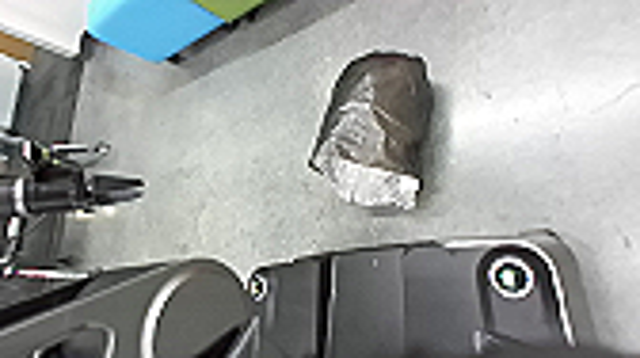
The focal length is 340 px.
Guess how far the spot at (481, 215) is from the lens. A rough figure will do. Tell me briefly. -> About 80 cm from the camera.
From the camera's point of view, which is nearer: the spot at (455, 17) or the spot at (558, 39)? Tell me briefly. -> That would be the spot at (558, 39).
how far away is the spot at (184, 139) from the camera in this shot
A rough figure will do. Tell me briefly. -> It's 168 cm away.
